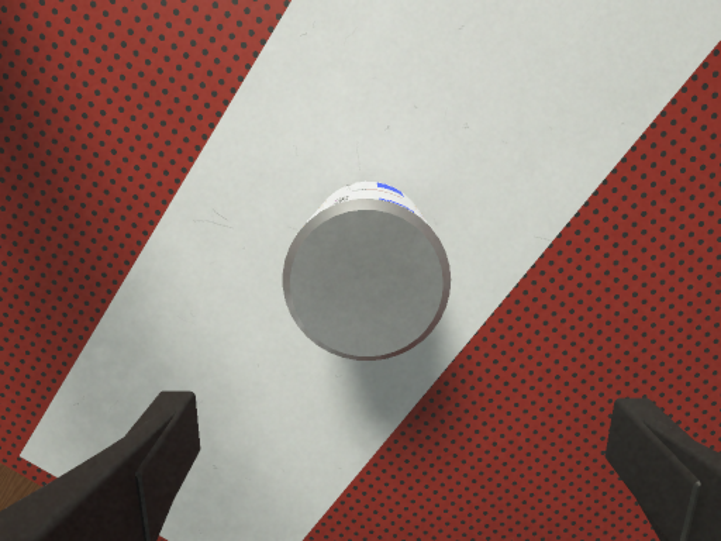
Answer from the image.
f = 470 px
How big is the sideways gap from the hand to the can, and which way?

left 0.009m

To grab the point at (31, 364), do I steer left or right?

left

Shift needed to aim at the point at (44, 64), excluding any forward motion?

left 0.206m / up 0.112m

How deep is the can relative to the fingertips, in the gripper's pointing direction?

0.091m

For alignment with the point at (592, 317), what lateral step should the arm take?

right 0.144m

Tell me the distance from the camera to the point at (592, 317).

0.320m

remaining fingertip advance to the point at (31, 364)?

0.203m

